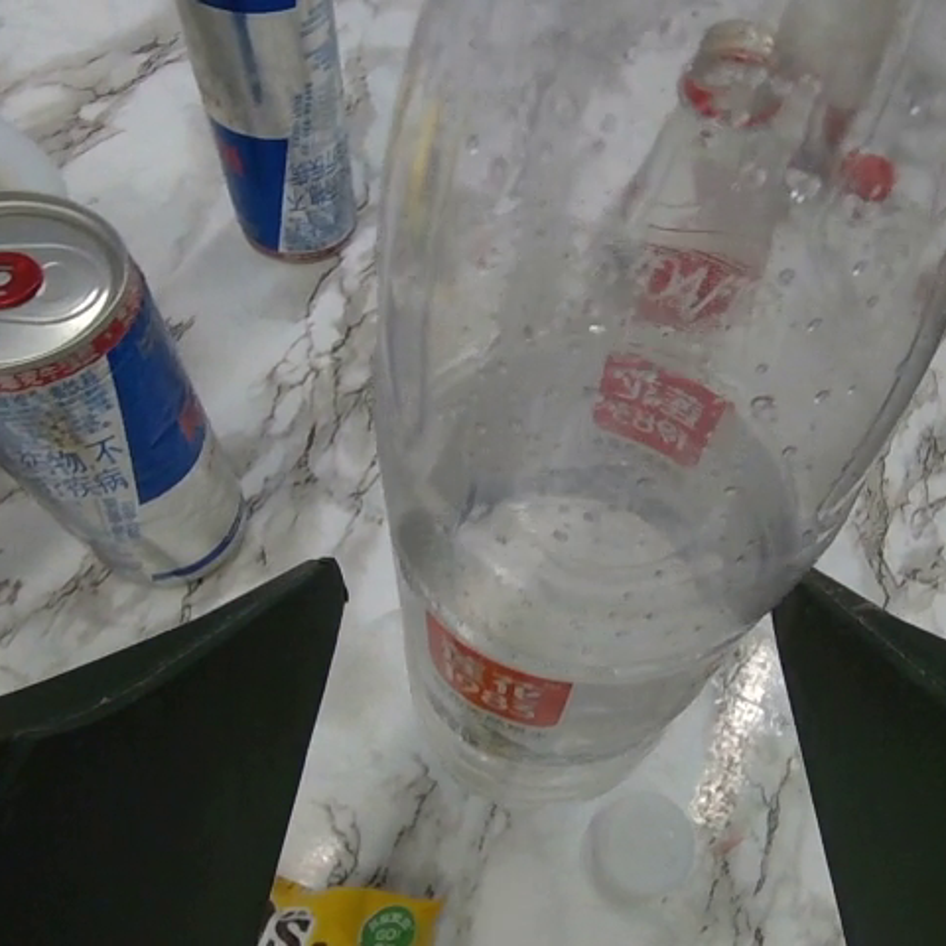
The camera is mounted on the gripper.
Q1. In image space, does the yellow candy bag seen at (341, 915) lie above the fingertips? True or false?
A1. False.

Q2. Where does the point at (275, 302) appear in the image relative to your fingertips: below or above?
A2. The point at (275, 302) appears above the fingertips in the image.

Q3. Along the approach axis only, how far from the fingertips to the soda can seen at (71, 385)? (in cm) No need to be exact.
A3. The soda can seen at (71, 385) is 4 cm ahead.

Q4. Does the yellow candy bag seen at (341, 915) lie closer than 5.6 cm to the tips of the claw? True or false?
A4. false

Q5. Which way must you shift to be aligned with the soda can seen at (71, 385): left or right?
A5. Left, no doubt.

